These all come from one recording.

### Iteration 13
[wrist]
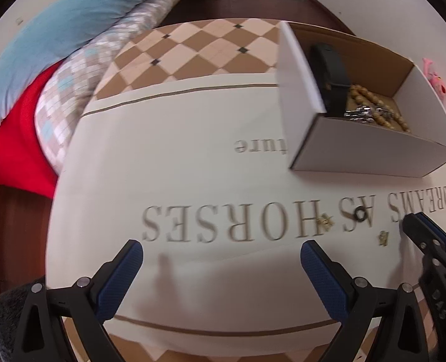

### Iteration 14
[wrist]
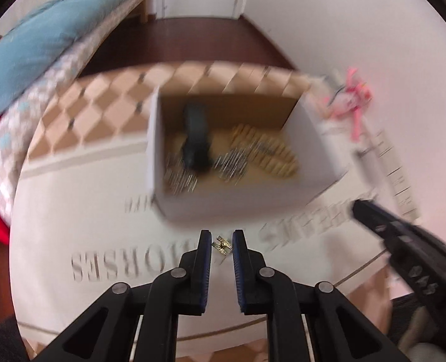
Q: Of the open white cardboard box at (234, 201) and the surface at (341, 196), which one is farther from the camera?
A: surface at (341, 196)
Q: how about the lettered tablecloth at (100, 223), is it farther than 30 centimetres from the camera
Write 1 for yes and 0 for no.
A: 0
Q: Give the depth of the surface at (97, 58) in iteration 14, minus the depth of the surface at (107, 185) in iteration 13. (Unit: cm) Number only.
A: 85.5
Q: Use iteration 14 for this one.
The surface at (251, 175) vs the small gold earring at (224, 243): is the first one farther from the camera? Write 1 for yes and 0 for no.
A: 1
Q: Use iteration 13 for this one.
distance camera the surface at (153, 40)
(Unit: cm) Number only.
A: 25.0
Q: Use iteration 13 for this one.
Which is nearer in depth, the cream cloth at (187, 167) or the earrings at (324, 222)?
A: earrings
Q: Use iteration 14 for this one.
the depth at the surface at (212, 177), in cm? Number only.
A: 22.5
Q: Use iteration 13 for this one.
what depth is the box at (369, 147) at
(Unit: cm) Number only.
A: 10.2
